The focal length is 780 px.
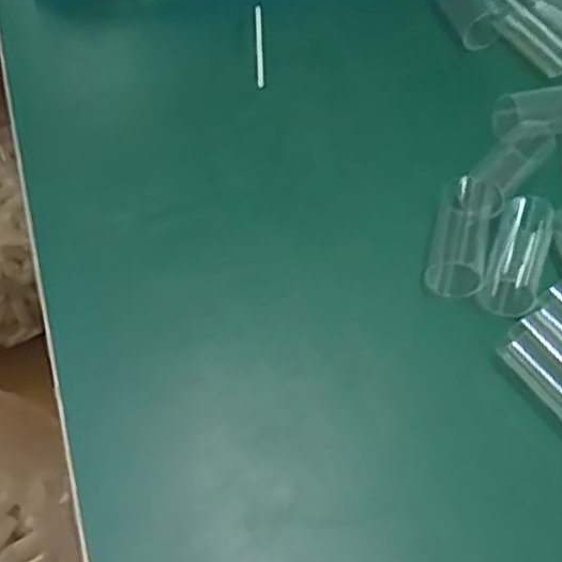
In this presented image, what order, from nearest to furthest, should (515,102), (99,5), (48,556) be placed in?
(515,102) < (99,5) < (48,556)

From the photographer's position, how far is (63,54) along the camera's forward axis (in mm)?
393

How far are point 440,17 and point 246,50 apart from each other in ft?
0.38

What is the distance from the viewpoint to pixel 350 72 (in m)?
0.40

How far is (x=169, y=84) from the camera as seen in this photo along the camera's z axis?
1.269ft

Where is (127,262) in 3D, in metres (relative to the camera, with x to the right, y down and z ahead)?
(-0.062, -0.007, 0.310)

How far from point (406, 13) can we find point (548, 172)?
13.5 cm

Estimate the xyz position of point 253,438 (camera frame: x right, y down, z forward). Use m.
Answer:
(-0.010, 0.055, 0.270)

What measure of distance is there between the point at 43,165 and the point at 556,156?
22.7 cm

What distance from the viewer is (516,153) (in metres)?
0.36

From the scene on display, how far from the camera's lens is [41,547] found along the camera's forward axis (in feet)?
2.66

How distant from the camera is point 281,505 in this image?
257mm

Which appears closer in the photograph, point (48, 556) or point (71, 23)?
point (71, 23)

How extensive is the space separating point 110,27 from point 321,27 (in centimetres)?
10.9

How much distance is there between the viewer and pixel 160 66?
15.46 inches

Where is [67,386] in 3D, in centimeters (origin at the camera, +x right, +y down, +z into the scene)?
(-7.5, 3.7, 26.7)

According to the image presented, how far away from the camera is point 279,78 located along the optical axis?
0.39 metres

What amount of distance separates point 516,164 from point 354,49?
11.1 centimetres

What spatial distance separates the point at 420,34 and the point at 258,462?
267 millimetres

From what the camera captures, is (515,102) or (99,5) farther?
(99,5)

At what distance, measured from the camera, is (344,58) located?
409 millimetres

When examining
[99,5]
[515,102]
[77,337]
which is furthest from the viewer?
[99,5]

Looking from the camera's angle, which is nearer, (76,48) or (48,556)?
(76,48)
